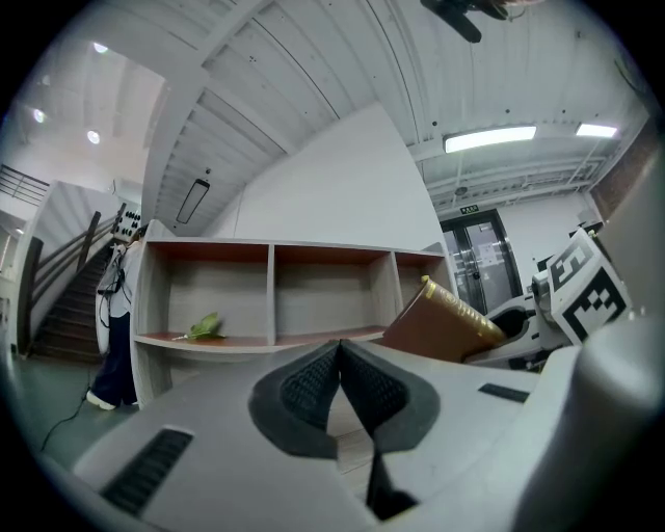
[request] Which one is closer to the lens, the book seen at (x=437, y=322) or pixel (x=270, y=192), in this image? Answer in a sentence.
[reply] The nearer to the camera, of the book seen at (x=437, y=322) and pixel (x=270, y=192), is the book seen at (x=437, y=322).
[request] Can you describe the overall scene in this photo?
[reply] A wide fisheye view shows a gripper in front of a pale wooden shelf unit in an indoor space with a white ceiling. A green leafy item rests on the shelf, and a brown book is tilted at its right side. A person stands near a staircase on the left, while a door and a black-and-white patterned marker are on the right.
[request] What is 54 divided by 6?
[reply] 9
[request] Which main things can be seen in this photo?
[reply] Shelf, book, leaf, person, stairs, door, marker cube, gripper
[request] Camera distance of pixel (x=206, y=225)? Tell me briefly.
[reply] Along the camera's viewing axis, pixel (x=206, y=225) is 2.61 m out.
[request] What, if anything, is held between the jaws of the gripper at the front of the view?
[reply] Nothing
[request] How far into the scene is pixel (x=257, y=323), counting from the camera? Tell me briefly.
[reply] The camera depth at pixel (x=257, y=323) is 0.37 m.
